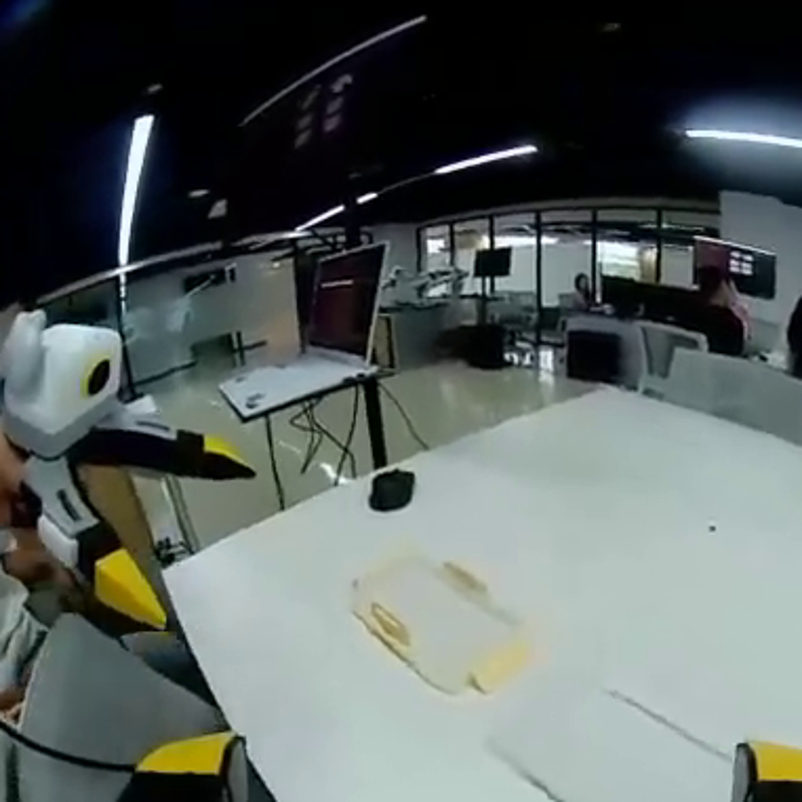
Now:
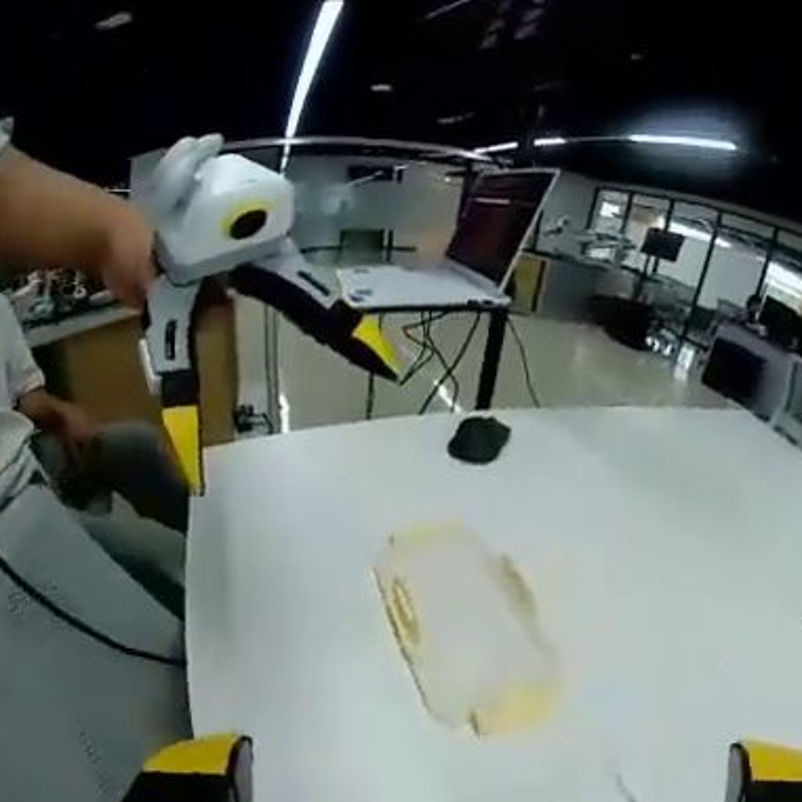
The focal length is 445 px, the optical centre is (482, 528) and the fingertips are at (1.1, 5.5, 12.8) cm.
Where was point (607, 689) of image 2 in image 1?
[568, 629]
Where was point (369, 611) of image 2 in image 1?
[356, 640]
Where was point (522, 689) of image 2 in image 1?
[503, 651]
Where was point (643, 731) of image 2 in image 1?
[611, 649]
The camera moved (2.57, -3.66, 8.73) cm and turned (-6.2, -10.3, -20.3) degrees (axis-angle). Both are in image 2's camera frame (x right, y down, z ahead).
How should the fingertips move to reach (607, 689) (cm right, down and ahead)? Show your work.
Match in image 1: (568, 629)
Lens distortion: too large to triangulate
Depth by eye: about 31.7 cm
Right of the camera: about 9.6 cm
Down from the camera: about 12.4 cm
Offset = (right, down, depth) - fingertips = (9.6, 12.4, 31.7) - (1.1, 5.5, 12.8) = (8.5, 6.9, 18.9) cm
Between the fingers? no
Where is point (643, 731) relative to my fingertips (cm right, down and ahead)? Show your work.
Match in image 1: (611, 649)
Lens distortion: too large to triangulate
Depth by eye: about 29.0 cm
Right of the camera: about 11.9 cm
Down from the camera: about 15.1 cm
Offset = (right, down, depth) - fingertips = (11.9, 15.1, 29.0) - (1.1, 5.5, 12.8) = (10.8, 9.6, 16.2) cm
Between the fingers? no
